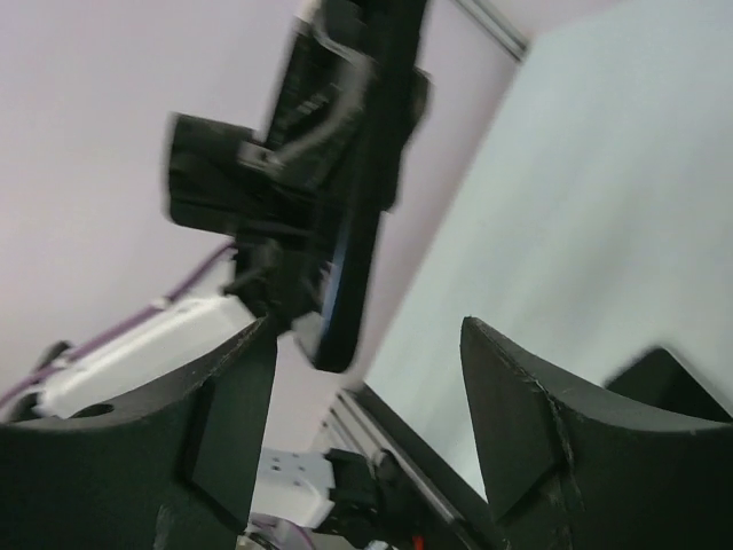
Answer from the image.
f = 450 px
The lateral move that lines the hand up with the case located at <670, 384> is 259 millimetres to the right.
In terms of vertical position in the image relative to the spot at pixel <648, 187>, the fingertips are further down.
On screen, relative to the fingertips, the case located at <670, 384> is lower.
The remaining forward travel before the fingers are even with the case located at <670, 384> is 88 millimetres.
